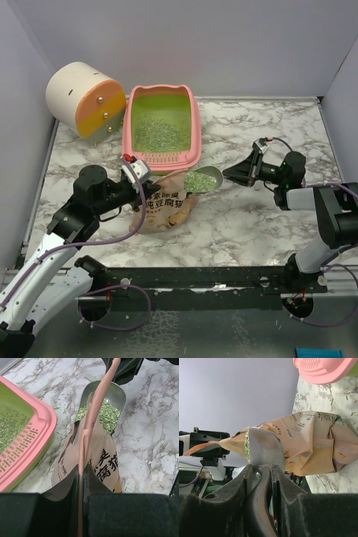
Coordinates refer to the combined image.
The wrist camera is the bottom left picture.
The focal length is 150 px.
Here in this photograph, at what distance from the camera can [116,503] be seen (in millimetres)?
32

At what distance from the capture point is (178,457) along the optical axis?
0.40m

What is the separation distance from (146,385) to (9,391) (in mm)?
460

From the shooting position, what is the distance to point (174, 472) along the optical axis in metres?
0.38

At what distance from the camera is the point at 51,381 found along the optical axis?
1.806ft

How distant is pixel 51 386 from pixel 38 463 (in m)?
0.30

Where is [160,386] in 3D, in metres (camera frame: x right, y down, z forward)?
(0.253, -0.217, 0.521)

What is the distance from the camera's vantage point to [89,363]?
590 millimetres

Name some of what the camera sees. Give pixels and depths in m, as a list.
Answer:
- pouch (100, 460): 0.206 m

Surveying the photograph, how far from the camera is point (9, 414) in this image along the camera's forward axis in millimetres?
482

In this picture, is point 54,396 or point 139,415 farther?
point 54,396

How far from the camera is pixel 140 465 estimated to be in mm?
396

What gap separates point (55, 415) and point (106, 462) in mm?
221

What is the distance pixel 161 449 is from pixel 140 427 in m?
0.09

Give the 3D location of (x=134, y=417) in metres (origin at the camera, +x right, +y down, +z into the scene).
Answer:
(0.145, -0.097, 0.467)

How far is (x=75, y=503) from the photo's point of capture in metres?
0.08

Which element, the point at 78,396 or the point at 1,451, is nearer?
the point at 1,451

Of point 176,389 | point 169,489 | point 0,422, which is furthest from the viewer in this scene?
point 176,389
